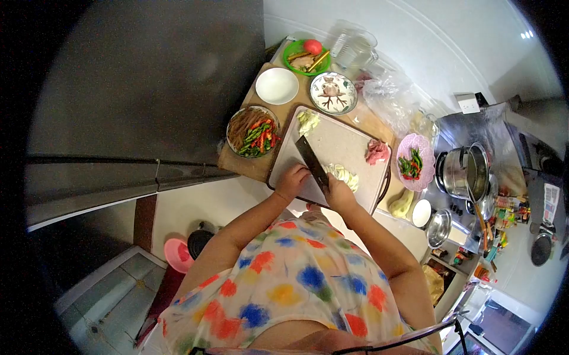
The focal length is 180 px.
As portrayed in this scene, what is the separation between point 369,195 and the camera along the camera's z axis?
0.633 m

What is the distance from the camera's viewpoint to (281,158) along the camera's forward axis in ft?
1.878

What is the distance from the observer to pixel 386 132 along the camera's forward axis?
64.9 cm

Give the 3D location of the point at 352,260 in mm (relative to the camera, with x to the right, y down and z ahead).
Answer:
(88, 133, 287)

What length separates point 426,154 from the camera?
2.245 ft

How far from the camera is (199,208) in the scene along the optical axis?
1.370m

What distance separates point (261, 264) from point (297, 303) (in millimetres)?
83

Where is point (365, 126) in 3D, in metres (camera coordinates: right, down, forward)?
(0.241, -0.212, 0.631)

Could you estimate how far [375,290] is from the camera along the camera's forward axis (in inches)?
9.16

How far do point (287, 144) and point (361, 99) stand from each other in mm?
329

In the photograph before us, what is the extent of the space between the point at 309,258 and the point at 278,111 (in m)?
0.492

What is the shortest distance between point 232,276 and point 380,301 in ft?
0.745

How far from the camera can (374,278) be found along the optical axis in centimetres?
25.7

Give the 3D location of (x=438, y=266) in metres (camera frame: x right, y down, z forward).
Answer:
(1.448, 0.878, 1.352)

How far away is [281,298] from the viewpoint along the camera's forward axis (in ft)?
0.679

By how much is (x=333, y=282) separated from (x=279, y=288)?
0.277 ft

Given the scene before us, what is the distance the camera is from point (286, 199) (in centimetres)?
52.6
